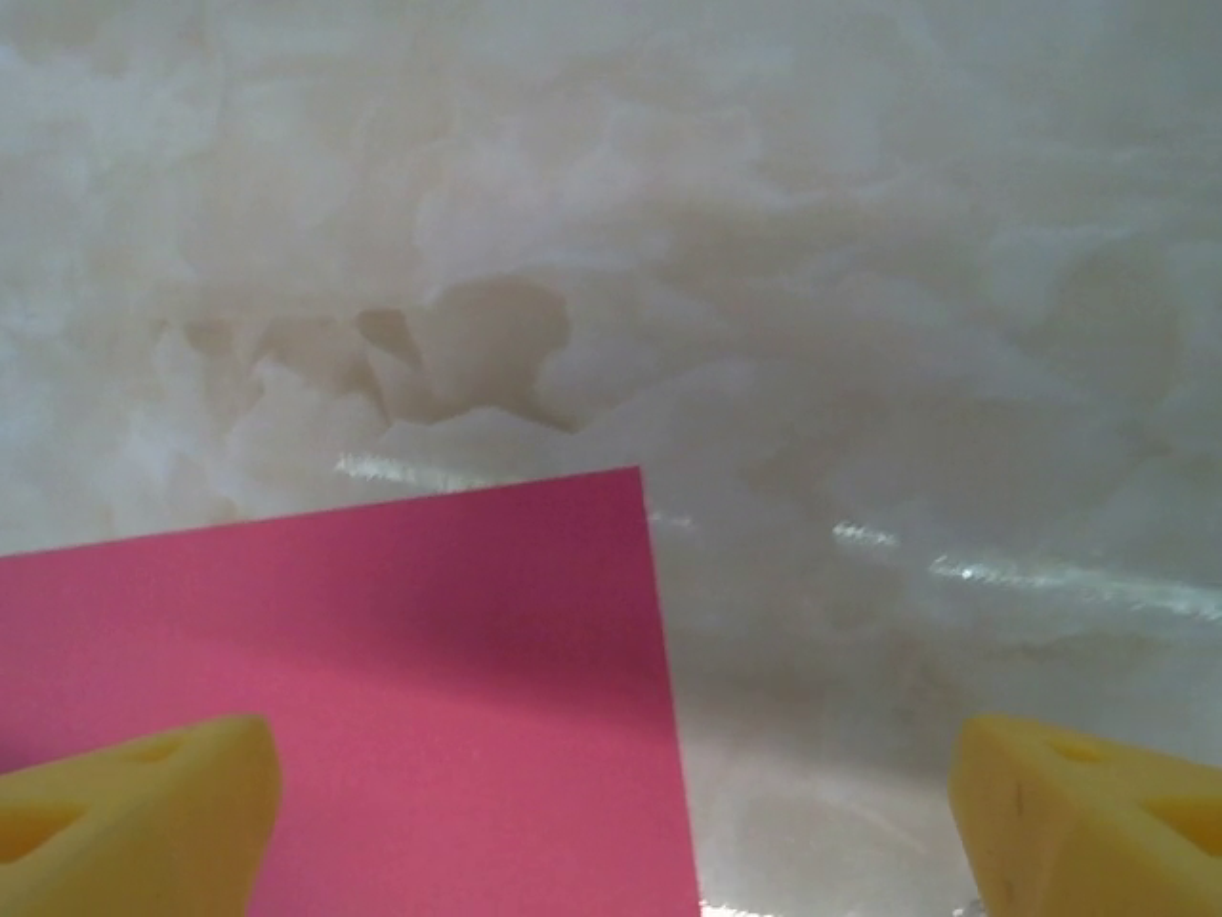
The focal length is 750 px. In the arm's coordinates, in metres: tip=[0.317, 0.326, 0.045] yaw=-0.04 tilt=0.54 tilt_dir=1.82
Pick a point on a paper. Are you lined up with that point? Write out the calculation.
Paper: at (451, 658)
Going straight down, the gripper lands at: (649, 684)
Gap right in the image ≈ -0.036 m
Gap up in the image ≈ 0.004 m
Image right, in the arm's axes = (cos(yaw), sin(yaw)) = (cos(-0.04), sin(-0.04)) = (0.999, -0.040)
Image up, in the arm's axes = (-sin(yaw), cos(yaw)) = (0.040, 0.999)
Move = gap right × image right + gap up × image up = -0.036 × (0.999, -0.040) + 0.004 × (0.040, 0.999) = (-0.036, 0.005) m
New position = tip + move = (0.317, 0.326) + (-0.036, 0.005) = (0.281, 0.331) m
Distance to move = √((-0.036)² + 0.005²) = 0.036 m
Lined up (within 0.02 m)? 0.036 ≥ 0.02, so no
